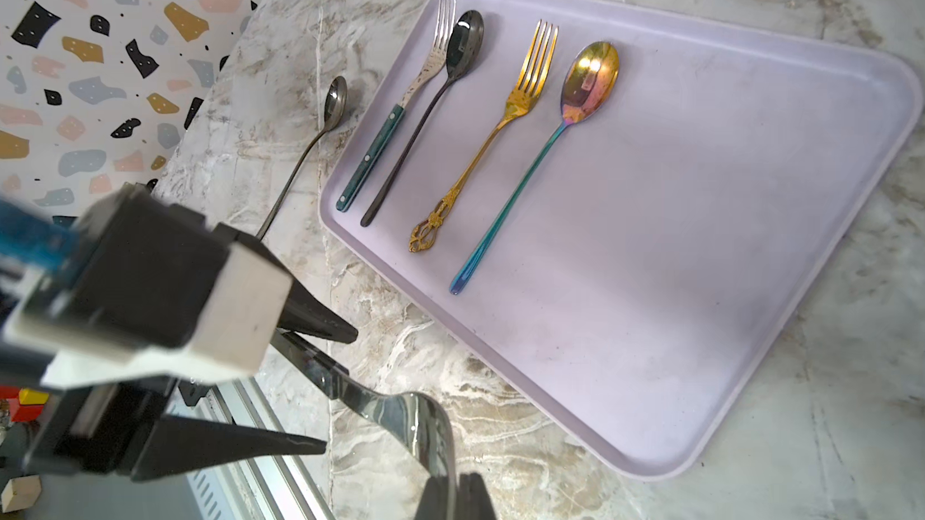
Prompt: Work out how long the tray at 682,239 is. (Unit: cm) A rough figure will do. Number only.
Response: 39

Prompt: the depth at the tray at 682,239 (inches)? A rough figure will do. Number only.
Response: 10

